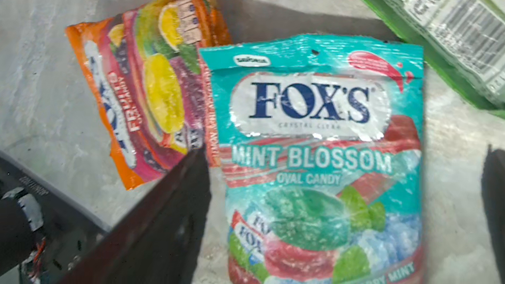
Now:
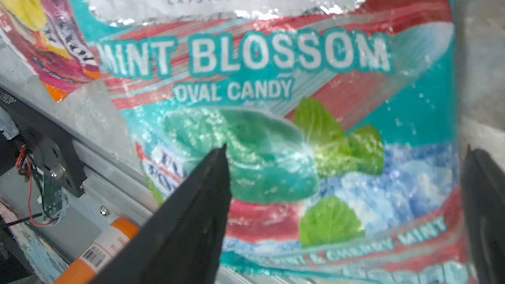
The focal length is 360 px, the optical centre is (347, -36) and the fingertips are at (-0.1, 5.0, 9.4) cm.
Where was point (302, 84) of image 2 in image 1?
[346, 177]
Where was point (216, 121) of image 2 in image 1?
[298, 195]
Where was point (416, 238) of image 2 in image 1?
[398, 276]
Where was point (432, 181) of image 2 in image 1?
[408, 237]
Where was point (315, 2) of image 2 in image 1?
[357, 134]
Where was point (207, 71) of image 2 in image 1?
[296, 166]
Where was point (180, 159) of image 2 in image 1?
[268, 219]
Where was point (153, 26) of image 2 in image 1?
[269, 138]
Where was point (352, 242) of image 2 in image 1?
[362, 278]
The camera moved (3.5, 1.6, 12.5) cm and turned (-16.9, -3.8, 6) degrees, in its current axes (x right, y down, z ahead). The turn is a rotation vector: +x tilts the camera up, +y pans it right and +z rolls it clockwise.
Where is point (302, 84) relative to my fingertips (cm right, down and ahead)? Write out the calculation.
Match in image 1: (346, 177)
Lens distortion: small
Corrected for the turn = (346, 177) rotated by (16.9, 3.8, -6) degrees = (383, 50)
Parallax in x = 383 - 302 = 81 px
Pixels from centre = 383 - 347 = 36 px
Depth = (focal length * move right - pixels from centre * move ahead) / parallax = (360 * 3.5 - 36 * 12.5) / 81 = (1260 - 450) / 81 = 810 / 81 = 10.0 cm
Right of the camera ≈ -1.3 cm
Down from the camera ≈ 3.1 cm
Offset = (right, down, depth) - fingertips = (-1.3, 3.1, 10.0) - (-0.1, 5.0, 9.4) = (-1.2, -1.9, 0.6) cm
Between the fingers? maybe
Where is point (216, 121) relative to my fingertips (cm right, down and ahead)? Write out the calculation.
Match in image 1: (298, 195)
Lens distortion: small
Corrected for the turn = (298, 195) rotated by (16.9, 3.8, -6) degrees = (343, 67)
Parallax in x = 343 - 216 = 127 px
Pixels from centre = 343 - 347 = -4 px
Depth = (focal length * move right - pixels from centre * move ahead) / parallax = (360 * 3.5 - (-4) * 12.5) / 127 = (1260 - (-50)) / 127 = 1310 / 127 = 10.3 cm
Right of the camera ≈ -3.7 cm
Down from the camera ≈ 4.2 cm
Offset = (right, down, depth) - fingertips = (-3.7, 4.2, 10.3) - (-0.1, 5.0, 9.4) = (-3.6, -0.8, 0.9) cm
Between the fingers? maybe
